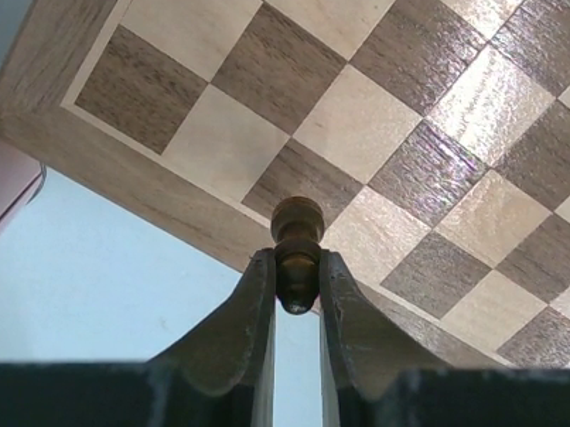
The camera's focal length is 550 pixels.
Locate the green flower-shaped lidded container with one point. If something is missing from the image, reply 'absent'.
absent
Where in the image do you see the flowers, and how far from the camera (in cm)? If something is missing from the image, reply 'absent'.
absent
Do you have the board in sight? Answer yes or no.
yes
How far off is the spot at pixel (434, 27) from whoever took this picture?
The distance from the camera to the spot at pixel (434, 27) is 15.7 cm.
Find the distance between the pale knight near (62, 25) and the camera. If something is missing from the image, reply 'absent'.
absent
